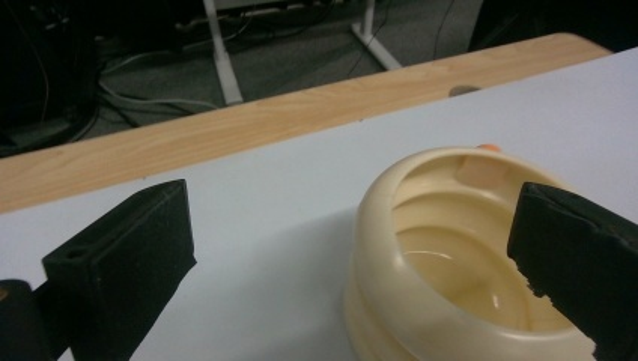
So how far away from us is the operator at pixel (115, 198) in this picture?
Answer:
Operator not visible
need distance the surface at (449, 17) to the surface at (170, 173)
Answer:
Approximately 213.3cm
